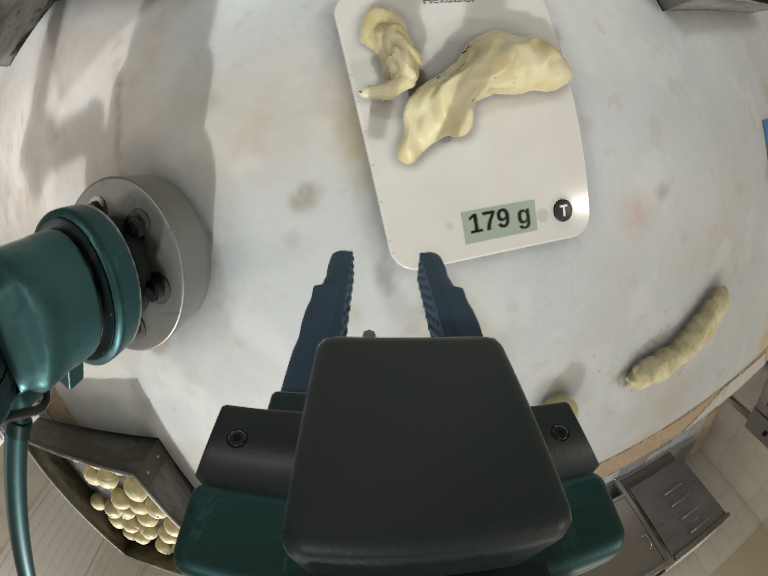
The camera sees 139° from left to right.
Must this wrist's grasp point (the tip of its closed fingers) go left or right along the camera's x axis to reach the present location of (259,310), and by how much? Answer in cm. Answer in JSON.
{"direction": "left", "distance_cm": 10.6}

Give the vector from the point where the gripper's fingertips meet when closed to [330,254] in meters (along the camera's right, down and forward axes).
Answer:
(-0.042, -0.014, 0.072)

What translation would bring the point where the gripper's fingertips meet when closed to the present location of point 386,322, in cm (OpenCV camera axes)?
(0.1, 4.0, 9.3)

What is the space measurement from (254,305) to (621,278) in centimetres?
34.8

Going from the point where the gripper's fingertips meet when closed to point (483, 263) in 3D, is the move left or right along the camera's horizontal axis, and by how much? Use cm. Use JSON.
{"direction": "right", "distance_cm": 7.9}

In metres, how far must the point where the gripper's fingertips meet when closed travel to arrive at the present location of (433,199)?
0.074

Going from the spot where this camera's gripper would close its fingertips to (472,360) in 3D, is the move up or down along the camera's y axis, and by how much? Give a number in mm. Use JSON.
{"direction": "down", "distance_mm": 23}

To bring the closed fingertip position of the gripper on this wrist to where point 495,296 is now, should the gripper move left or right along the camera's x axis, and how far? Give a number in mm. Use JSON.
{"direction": "right", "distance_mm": 93}

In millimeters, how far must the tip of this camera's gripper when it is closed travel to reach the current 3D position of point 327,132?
118

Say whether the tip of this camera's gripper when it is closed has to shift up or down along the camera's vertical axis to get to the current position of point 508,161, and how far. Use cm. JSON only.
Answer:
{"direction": "up", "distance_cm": 7.9}

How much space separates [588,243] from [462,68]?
0.618 ft

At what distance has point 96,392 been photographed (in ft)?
0.934

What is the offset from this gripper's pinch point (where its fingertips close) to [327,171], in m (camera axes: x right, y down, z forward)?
(-0.043, -0.074, 0.051)

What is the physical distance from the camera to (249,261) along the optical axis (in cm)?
23.9

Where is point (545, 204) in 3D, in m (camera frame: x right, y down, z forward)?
(0.123, -0.064, 0.215)

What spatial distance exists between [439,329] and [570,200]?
18.3 cm

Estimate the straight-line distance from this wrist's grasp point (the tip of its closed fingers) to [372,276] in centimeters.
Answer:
8.0

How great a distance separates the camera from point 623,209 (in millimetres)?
234

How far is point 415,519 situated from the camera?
0.025m

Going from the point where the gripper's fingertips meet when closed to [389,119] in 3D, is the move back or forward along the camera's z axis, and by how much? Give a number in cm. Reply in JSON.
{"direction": "forward", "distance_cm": 2.4}
